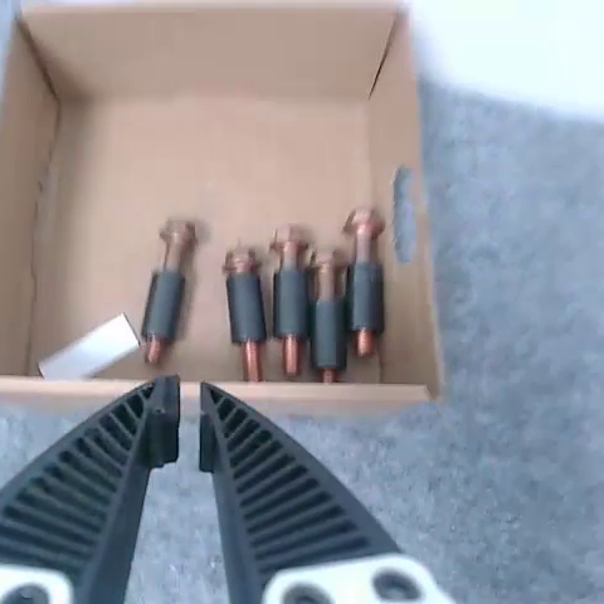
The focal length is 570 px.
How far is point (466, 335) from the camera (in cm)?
29.6
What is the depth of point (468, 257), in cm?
30.8
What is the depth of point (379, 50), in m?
0.294
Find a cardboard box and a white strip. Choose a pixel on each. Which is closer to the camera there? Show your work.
Cardboard box: at (244, 120), depth ≈ 33.1 cm
White strip: at (112, 340), depth ≈ 29.4 cm
Compare the depths: 29.4 < 33.1
Answer: white strip
